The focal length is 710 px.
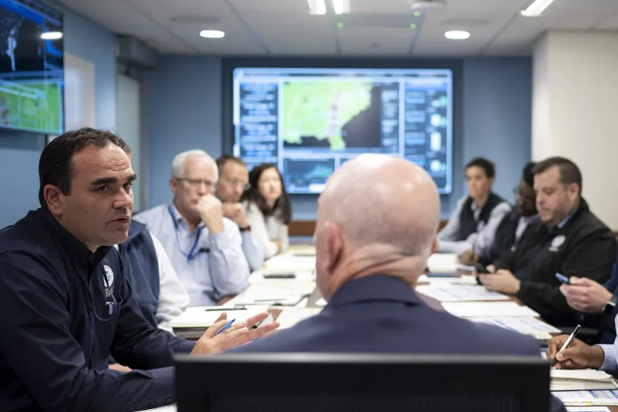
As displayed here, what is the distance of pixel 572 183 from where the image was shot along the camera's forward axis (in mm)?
3585

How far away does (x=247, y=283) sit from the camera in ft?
12.3

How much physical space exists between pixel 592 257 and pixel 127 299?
2235 millimetres

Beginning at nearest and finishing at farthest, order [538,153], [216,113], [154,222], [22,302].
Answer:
[22,302], [154,222], [538,153], [216,113]

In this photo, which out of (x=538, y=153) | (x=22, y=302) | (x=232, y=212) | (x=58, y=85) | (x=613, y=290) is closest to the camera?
(x=22, y=302)

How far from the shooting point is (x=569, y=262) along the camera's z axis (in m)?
3.42

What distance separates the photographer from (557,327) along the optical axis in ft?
10.8

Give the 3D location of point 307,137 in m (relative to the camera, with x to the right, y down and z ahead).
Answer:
(-0.01, -0.77, 7.99)

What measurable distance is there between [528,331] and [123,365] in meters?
1.33

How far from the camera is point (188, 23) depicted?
6.44 meters

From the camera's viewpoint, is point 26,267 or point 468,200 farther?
point 468,200

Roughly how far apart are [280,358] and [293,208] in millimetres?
7348

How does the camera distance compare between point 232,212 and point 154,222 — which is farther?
point 232,212

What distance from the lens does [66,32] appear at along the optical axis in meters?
5.98

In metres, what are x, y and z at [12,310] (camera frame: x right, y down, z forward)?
(-0.66, 0.23, 1.67)

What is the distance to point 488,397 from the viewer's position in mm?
776

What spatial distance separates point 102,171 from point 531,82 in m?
6.91

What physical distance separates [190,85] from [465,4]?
12.5 feet

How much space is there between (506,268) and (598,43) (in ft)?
10.3

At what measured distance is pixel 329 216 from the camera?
116 cm

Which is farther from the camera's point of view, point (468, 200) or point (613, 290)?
point (468, 200)

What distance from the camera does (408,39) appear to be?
6942mm

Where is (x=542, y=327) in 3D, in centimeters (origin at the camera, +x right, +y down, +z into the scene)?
(83, 43, 248)
